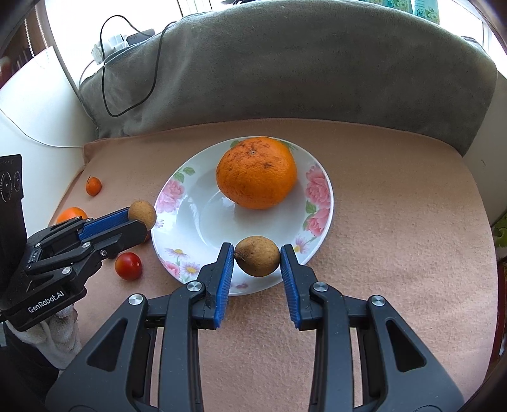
Q1. From the middle of the image, which direction, left or right, should a sideways sweep go so that it meets the cherry tomato at (x=127, y=265) on its way to the border?
A1. Left

Q2. If the photo were cut along a vertical line running between the cherry tomato at (x=127, y=265) and the mandarin at (x=257, y=172), which piece would hold the cherry tomato at (x=127, y=265), the left or right one?
A2. Left

